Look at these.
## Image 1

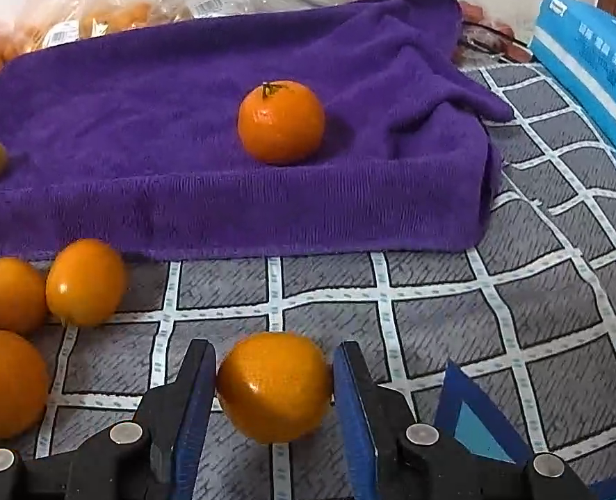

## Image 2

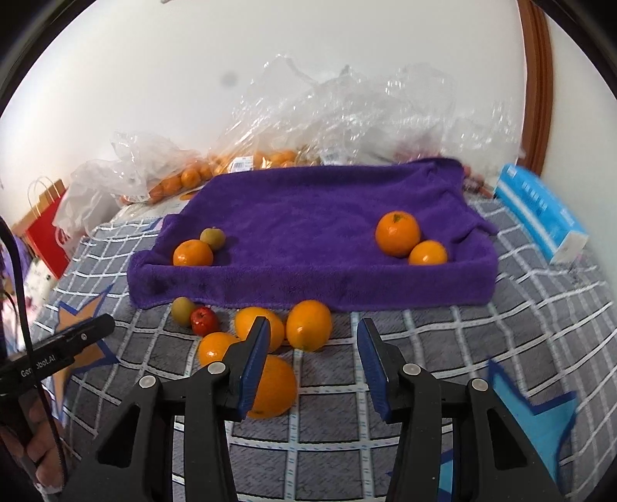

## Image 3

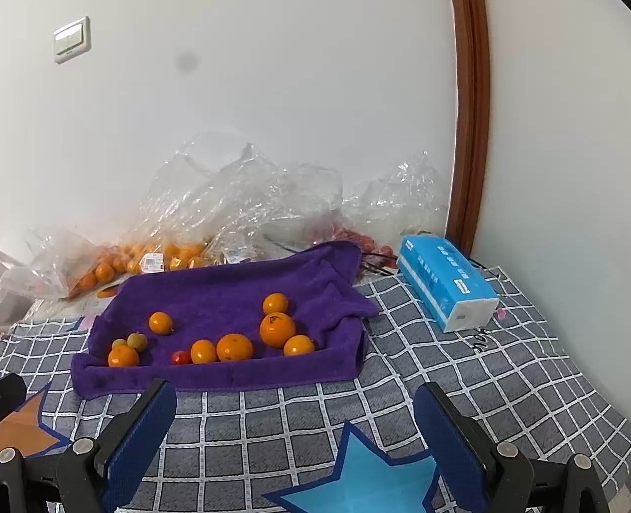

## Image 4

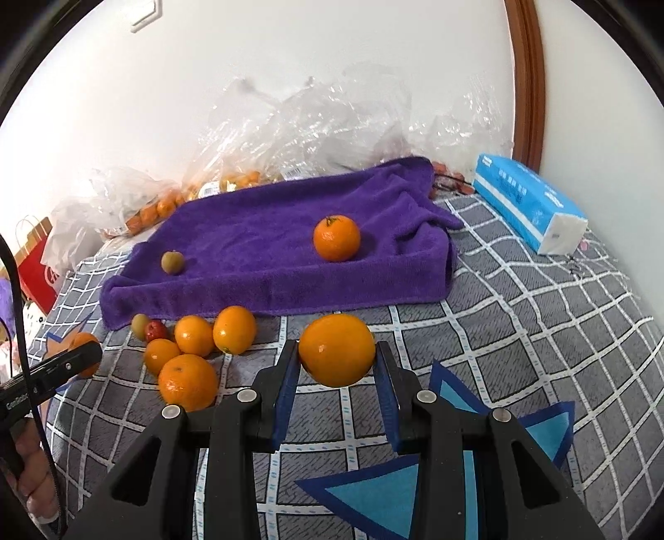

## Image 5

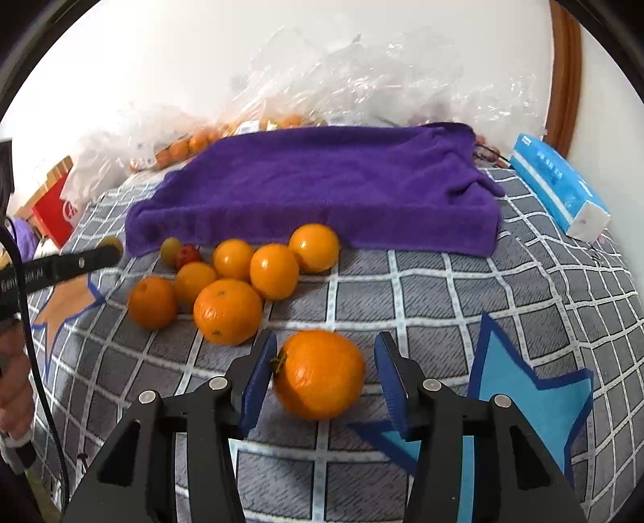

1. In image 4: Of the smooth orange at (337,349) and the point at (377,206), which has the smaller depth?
The smooth orange at (337,349) is closer.
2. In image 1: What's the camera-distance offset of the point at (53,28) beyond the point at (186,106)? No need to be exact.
Around 8 cm, I think.
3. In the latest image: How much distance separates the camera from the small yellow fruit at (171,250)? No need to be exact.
18 cm from the camera.
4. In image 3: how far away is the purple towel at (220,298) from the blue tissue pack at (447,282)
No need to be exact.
approx 32 cm
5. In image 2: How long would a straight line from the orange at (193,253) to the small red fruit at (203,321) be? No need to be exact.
Looks like 7 cm.
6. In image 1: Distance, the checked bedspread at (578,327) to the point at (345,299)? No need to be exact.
Best guess: 9 cm.
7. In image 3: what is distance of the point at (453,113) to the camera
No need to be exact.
57 cm.
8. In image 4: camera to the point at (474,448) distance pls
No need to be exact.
Close to 6 cm.
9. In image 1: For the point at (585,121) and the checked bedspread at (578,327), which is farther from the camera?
My answer is the point at (585,121).
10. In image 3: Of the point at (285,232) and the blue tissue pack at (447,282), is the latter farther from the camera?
no
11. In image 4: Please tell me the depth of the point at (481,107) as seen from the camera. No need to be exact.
About 31 cm.
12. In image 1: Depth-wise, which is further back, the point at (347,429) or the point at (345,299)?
The point at (345,299) is the farther one.
